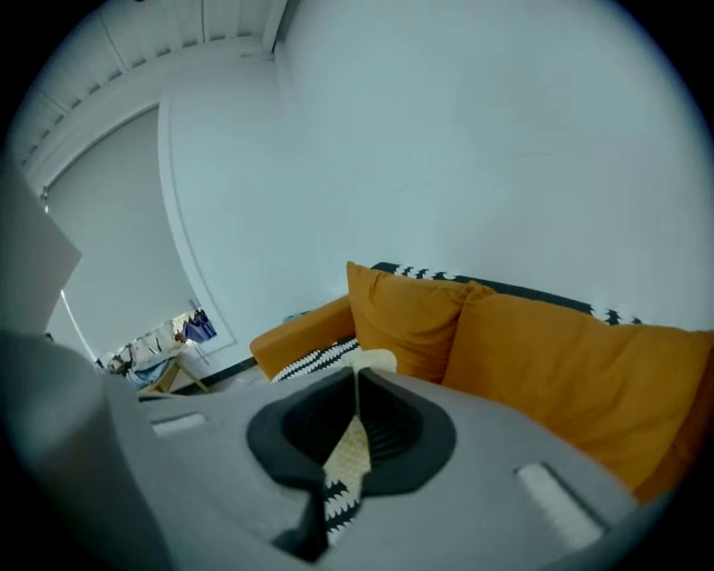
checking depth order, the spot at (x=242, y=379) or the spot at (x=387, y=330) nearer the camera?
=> The spot at (x=387, y=330)
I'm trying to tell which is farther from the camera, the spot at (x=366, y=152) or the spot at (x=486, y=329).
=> The spot at (x=366, y=152)
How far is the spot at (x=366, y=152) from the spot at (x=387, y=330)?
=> Around 64.9 cm
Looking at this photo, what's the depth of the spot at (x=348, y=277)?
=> Around 64.0 cm
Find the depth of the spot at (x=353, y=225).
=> Around 81.1 cm
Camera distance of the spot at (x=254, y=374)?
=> Around 107.6 cm
